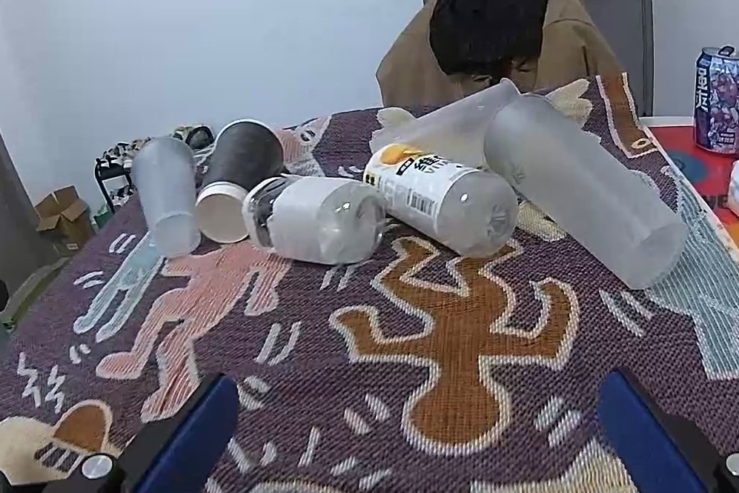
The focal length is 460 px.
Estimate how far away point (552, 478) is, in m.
0.19
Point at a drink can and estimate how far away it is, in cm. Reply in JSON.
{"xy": [723, 72], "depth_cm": 36.7}
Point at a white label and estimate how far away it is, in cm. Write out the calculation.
Location: (414, 179)
Edges: (395, 215), (428, 153)
Size in pixels = √((428 - 395)² + (215 - 153)²) = 70 px
True size ≈ 5.6 cm
Depth = focal length × true size / size in pixels = 460 × 5.6 / 70 = 36.8 cm
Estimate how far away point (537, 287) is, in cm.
30.5
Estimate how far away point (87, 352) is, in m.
0.32
